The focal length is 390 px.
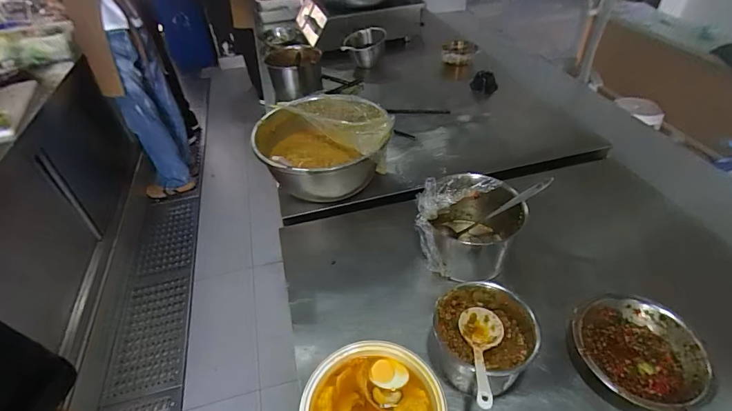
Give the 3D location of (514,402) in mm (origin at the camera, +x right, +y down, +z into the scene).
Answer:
(204, 271, 538)

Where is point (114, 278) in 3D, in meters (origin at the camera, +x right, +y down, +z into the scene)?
(-1.211, 0.351, 1.888)

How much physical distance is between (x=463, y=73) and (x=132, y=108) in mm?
1676

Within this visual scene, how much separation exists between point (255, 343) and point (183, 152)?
125.8 cm

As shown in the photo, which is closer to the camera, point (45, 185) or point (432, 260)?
point (432, 260)

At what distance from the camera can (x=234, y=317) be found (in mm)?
1774

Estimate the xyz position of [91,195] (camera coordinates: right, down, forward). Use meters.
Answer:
(-1.248, -0.046, 1.780)

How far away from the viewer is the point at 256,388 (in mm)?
1502

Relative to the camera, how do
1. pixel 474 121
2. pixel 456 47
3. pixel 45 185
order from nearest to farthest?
pixel 474 121 → pixel 456 47 → pixel 45 185

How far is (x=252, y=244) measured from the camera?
81.78 inches

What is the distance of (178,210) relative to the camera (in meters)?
2.263

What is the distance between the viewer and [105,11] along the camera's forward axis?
1702 mm

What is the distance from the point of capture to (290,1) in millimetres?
1774

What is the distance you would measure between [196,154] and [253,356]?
1571mm

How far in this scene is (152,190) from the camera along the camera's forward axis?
2.350 m

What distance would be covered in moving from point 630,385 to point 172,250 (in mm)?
2058

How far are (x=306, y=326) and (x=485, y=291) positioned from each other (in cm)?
29.1

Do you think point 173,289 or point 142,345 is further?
point 173,289

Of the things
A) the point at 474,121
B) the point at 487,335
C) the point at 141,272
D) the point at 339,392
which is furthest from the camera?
the point at 141,272

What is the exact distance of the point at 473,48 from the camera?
1.334 meters

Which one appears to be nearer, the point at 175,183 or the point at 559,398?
the point at 559,398

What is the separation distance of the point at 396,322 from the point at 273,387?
1069mm

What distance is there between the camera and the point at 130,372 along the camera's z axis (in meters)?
1.568
